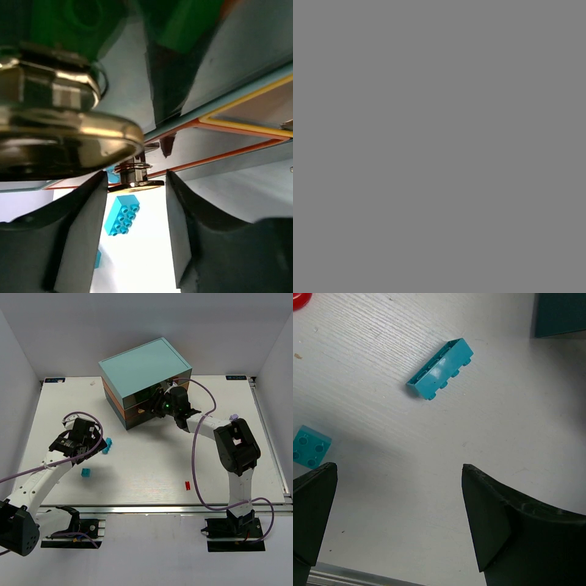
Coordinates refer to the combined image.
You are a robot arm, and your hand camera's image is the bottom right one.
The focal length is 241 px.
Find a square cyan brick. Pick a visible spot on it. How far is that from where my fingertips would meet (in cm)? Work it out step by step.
Where the fingertips would meet: pixel (398, 468), depth: about 14.9 cm
Square cyan brick: pixel (308, 445), depth: about 22.4 cm
Ahead = object depth - fingertip depth = 22.4 - 14.9 = 7.5 cm
Right of the fingertips: about -8.7 cm
Down from the fingertips: about -1.3 cm
Total distance = sqrt(ahead^2 + right^2 + down^2) = sqrt(7.5^2 + (-8.7)^2 + (-1.3)^2) = 11.6 cm
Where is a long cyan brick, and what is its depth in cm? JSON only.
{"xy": [440, 369], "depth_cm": 22.3}
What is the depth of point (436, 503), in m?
0.301
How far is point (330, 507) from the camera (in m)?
0.139
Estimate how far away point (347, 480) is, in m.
0.264
